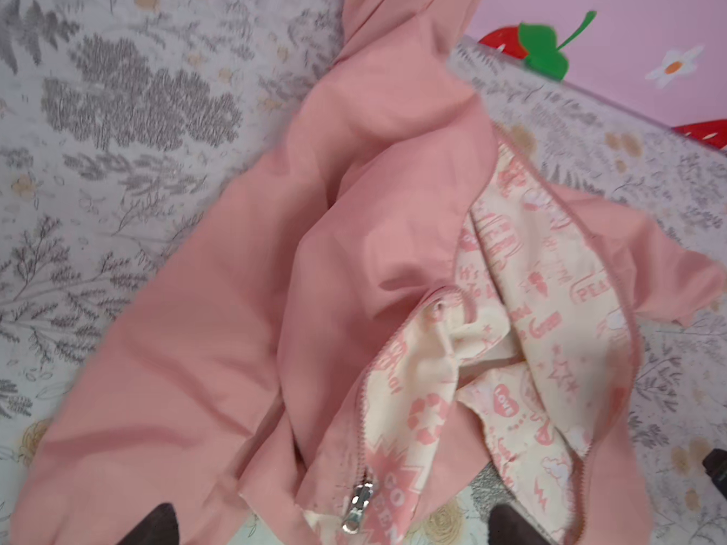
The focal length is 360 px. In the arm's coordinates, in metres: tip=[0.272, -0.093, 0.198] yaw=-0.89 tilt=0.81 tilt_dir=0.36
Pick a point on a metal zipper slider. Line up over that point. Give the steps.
Metal zipper slider: pixel (363, 491)
Going straight down, the gripper lands at: (254, 469)
Error right in the image ≈ 0.062 m
Error up in the image ≈ -0.011 m
Image right, in the arm's axes = (cos(yaw), sin(yaw)) = (cos(-0.89), sin(-0.89)) = (0.629, -0.777)
Image up, in the arm's axes = (-sin(yaw), cos(yaw)) = (0.777, 0.629)
Move = error right × image right + error up × image up = 0.062 × (0.629, -0.777) + (-0.011) × (0.777, 0.629) = (0.030, -0.055) m
Goal = tip + move = (0.272, -0.093) + (0.030, -0.055) = (0.302, -0.148) m
Distance to move = √(0.030² + (-0.055)²) = 0.063 m
Lined up before the move (within 0.02 m)? 0.063 ≥ 0.02, so no
